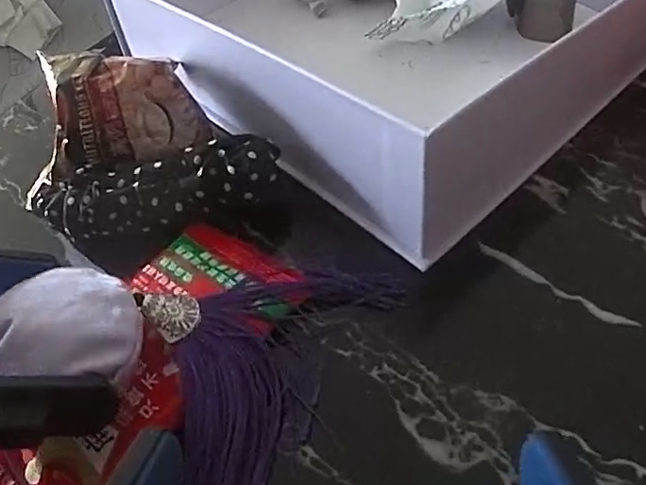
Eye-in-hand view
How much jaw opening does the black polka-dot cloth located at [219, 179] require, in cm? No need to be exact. Maybe 3 centimeters.
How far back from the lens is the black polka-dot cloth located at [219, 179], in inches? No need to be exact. Around 8 inches.
